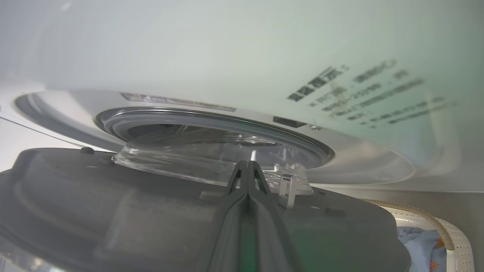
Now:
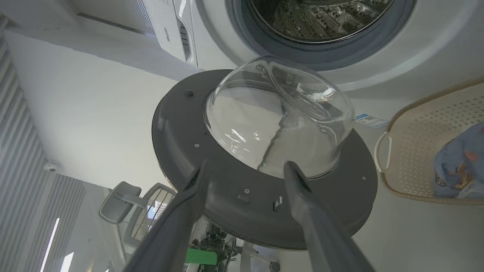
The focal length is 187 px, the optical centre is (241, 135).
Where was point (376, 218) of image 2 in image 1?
out of view
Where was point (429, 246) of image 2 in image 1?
out of view
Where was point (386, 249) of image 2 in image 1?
out of view
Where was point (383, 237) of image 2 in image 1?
out of view
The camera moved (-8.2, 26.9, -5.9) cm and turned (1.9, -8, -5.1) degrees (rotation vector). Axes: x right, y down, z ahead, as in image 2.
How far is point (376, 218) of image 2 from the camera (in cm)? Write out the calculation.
Same point in image 1: out of view, so can't triangulate
Depth ≈ 54.7 cm
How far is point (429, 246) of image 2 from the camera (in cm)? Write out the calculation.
Same point in image 1: out of view, so can't triangulate
Depth ≈ 39.4 cm
